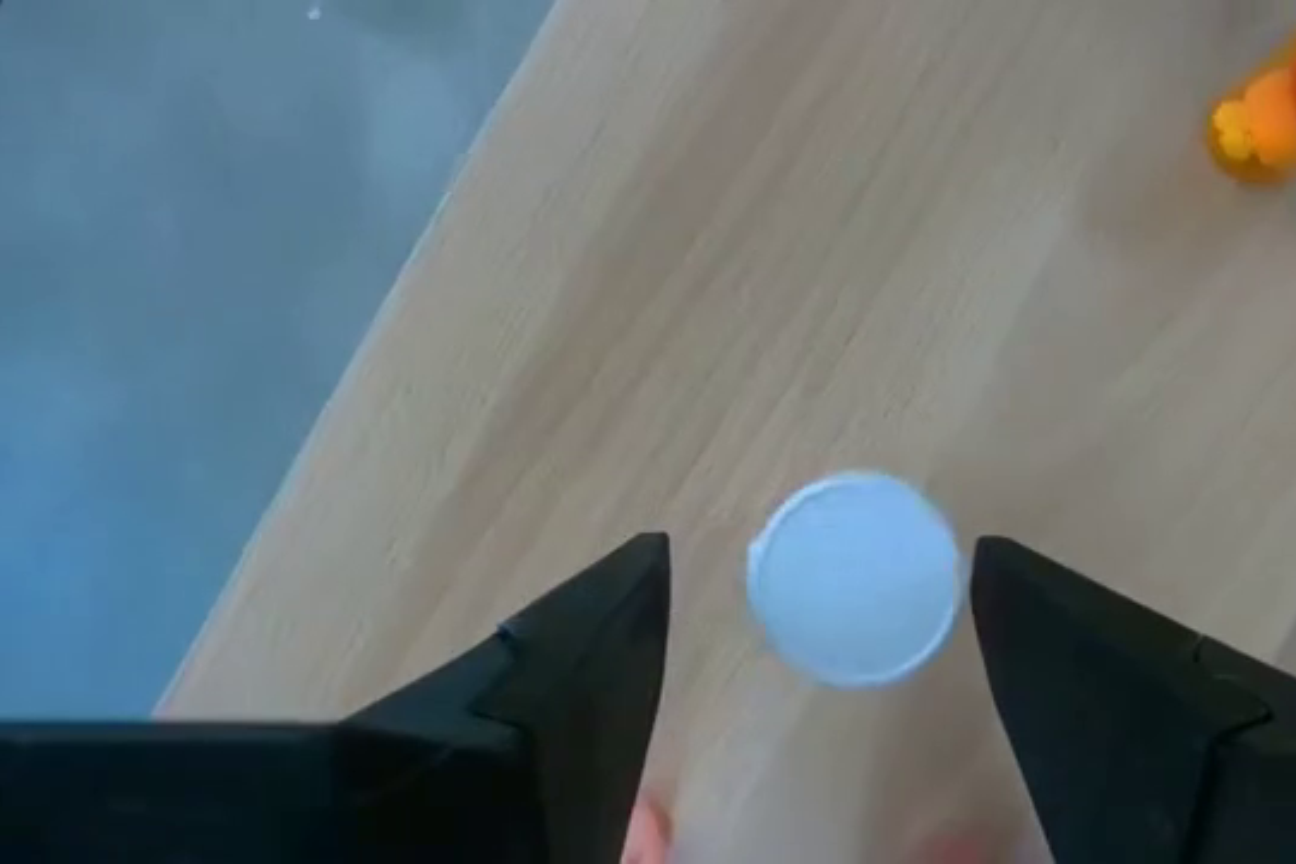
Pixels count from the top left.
Could you tell me the width of the white cap seen at 853,550?
Answer: Roughly 27mm.
i need the depth for the white cap seen at 853,550
Answer: Roughly 97mm.
